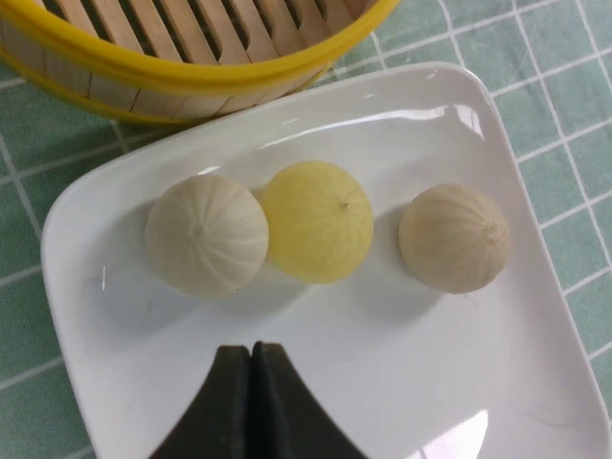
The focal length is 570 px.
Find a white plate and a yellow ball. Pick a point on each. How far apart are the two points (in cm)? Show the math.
White plate: at (445, 375), depth ≈ 29.4 cm
Yellow ball: at (315, 203), depth ≈ 23.6 cm
Gap in the image plane ≈ 11.3 cm
Depth gap = 29.4 − 23.6 = 5.8 cm
Straight-line distance = √(gap in the image plane² + depth gap²) = √(11.3² + 5.8²) = 12.7 cm
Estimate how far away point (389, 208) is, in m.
0.29
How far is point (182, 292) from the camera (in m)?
0.26
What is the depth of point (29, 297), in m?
0.25
